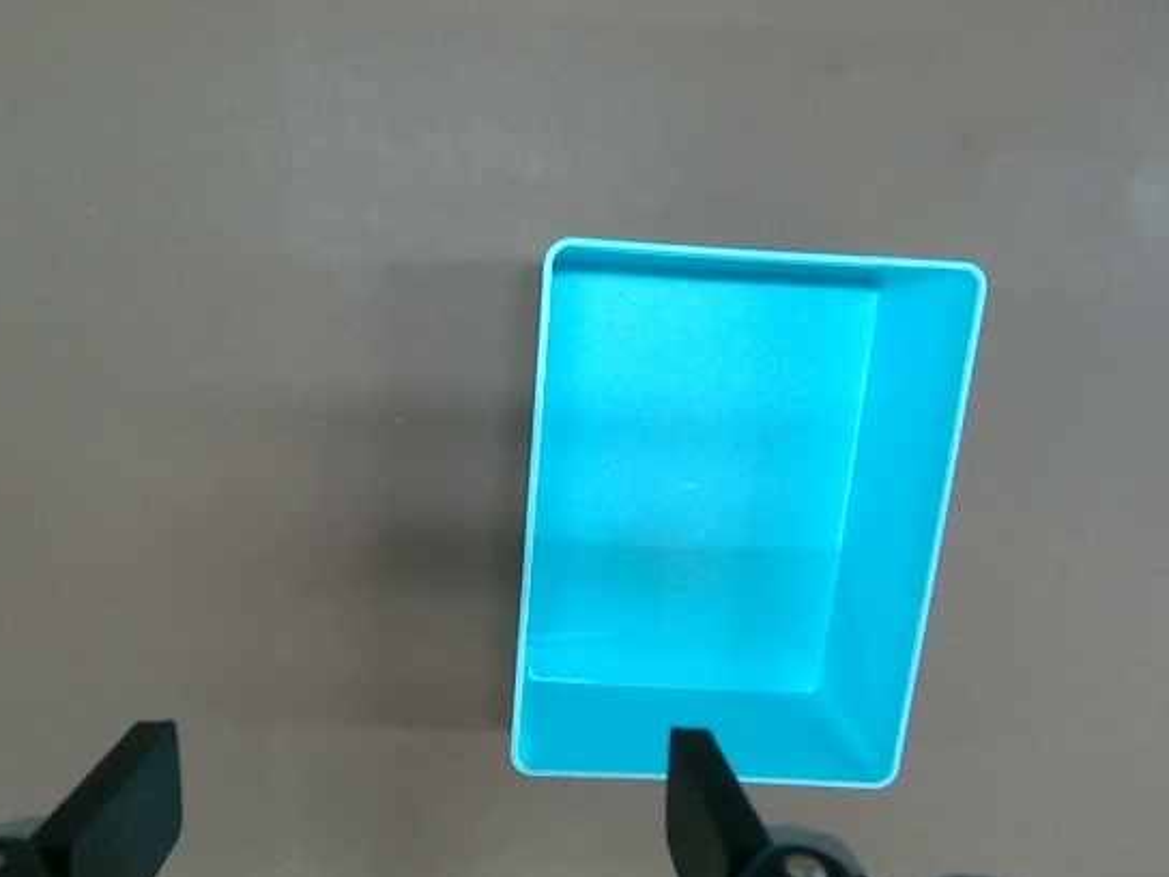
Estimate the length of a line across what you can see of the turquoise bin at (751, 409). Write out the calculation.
Actual size ≈ 25.2 cm
Edges: (530, 502), (942, 530)
Size in the image = √((942 − 530)² + (530 − 502)²) = 413 px
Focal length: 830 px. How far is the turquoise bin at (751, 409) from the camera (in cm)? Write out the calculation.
Distance = focal length × actual size ÷ size in the image = 830 × 25.2 ÷ 413 = 50.6 cm
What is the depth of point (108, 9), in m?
0.51
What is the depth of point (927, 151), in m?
0.53
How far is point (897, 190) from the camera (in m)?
0.53
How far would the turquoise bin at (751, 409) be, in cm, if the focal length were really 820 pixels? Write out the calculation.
Distance = focal length × actual size ÷ size in the image = 820 × 25.2 ÷ 413 = 50.0 cm
